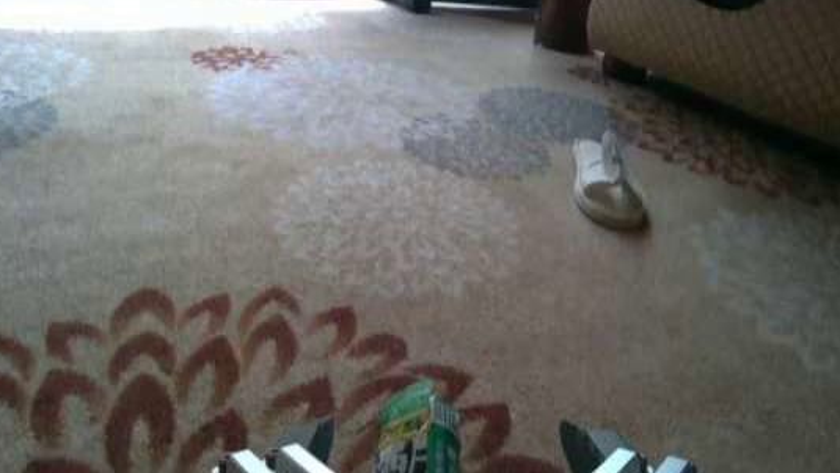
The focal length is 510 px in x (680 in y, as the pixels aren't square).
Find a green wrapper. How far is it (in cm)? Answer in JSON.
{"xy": [420, 436], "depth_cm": 34.3}
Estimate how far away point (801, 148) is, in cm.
112.0
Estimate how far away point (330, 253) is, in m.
0.60
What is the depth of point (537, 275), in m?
0.61
